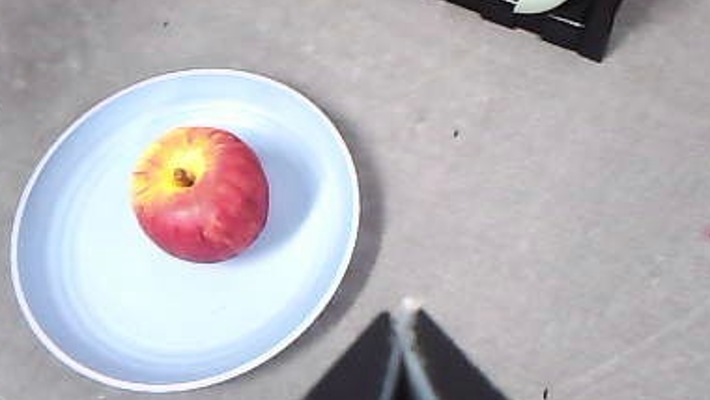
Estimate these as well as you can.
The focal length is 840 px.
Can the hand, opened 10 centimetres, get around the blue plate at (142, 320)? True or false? false
